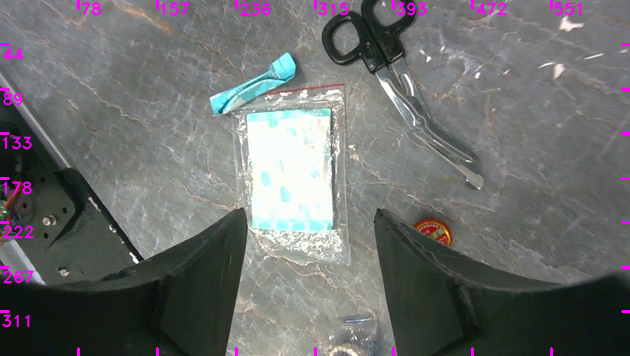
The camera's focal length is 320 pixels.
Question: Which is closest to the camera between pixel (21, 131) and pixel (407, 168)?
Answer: That would be pixel (407, 168).

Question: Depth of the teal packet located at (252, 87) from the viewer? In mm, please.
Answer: 232 mm, roughly.

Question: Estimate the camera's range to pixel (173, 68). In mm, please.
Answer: Close to 265 mm.

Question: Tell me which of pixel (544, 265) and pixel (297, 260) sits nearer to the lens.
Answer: Pixel (544, 265) sits closer.

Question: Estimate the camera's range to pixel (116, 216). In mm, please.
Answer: The depth is 300 mm.

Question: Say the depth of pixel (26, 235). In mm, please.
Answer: 332 mm or so.

